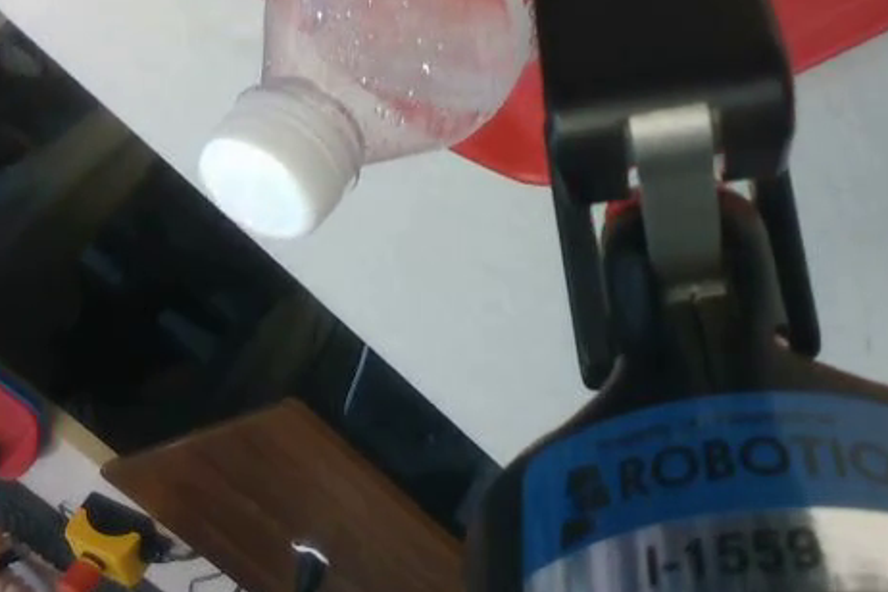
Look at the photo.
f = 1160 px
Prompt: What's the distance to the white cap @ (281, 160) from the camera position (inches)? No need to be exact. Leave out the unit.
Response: 10

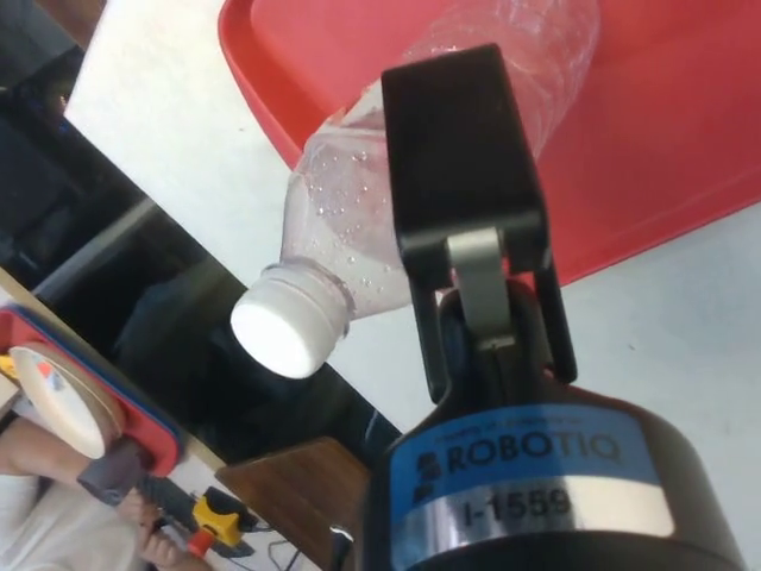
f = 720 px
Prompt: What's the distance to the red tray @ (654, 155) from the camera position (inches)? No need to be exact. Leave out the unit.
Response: 14

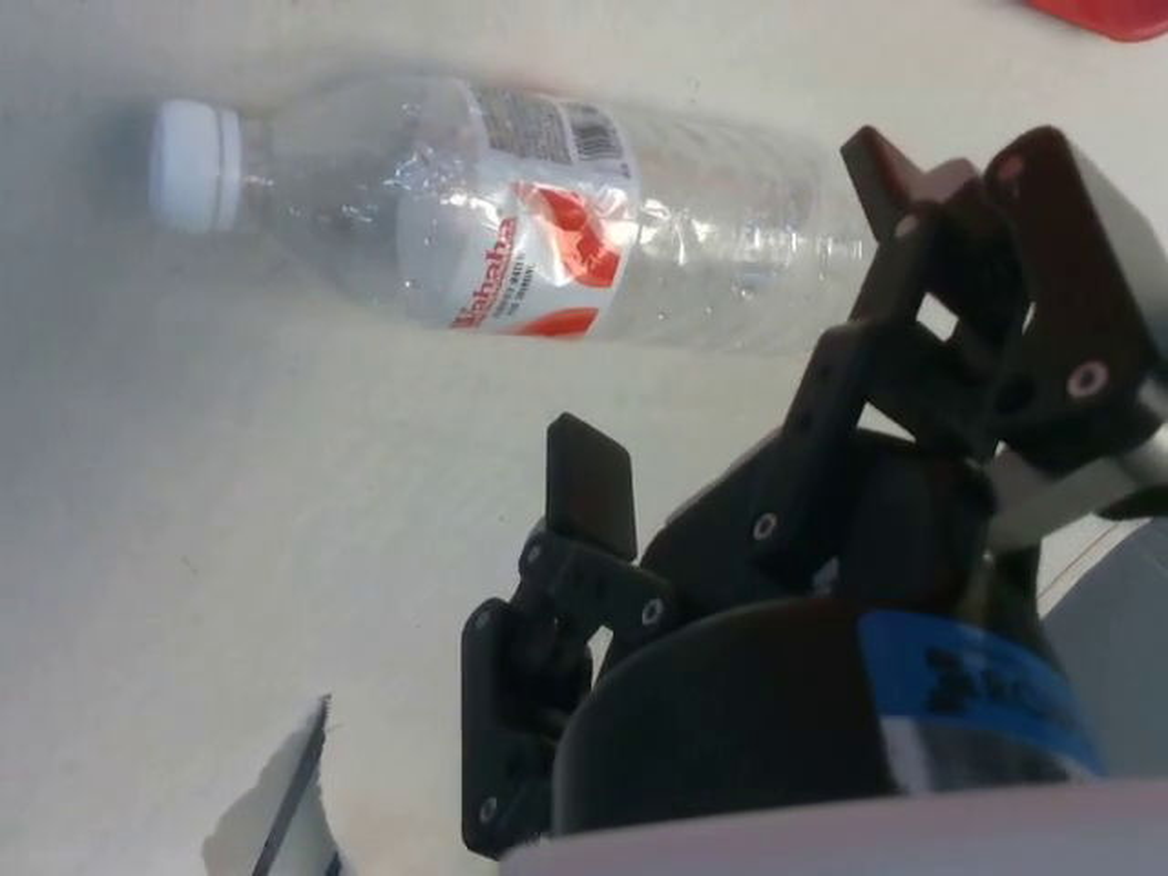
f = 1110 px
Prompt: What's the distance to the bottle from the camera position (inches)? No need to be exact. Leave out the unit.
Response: 11

